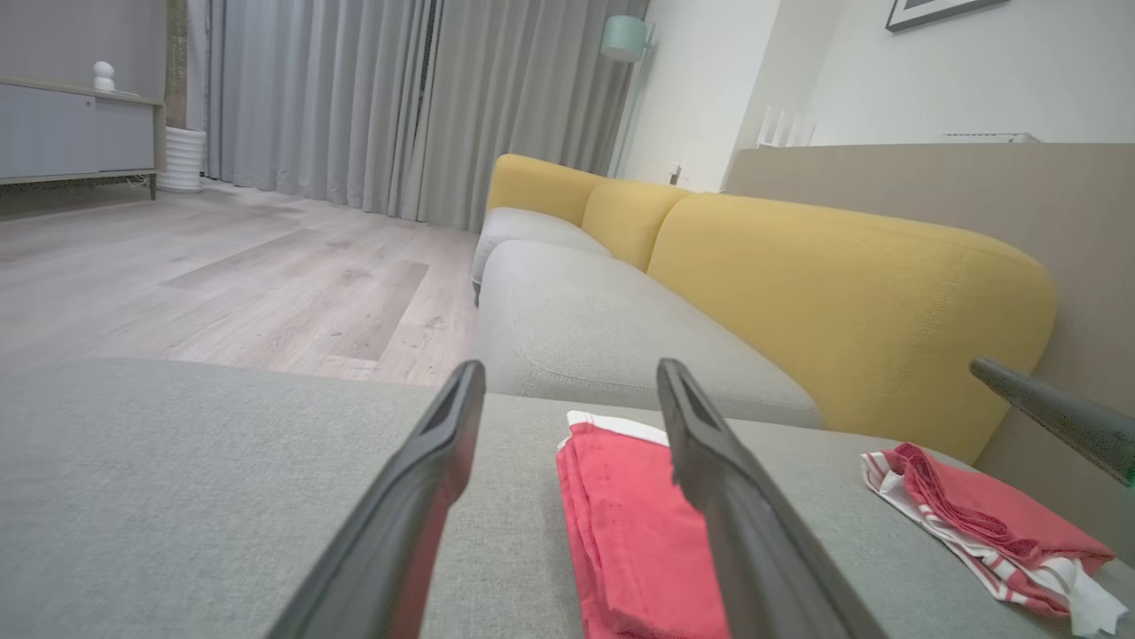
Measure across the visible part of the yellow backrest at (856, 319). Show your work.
True size ≈ 109.6 cm
Edges: (648, 269), (1034, 363)
Apparent size = sqrt((1034 - 648)^2 + (363 - 269)^2) = 397 px
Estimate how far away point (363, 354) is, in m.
1.209
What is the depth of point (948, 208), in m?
0.939
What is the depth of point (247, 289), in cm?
141.4
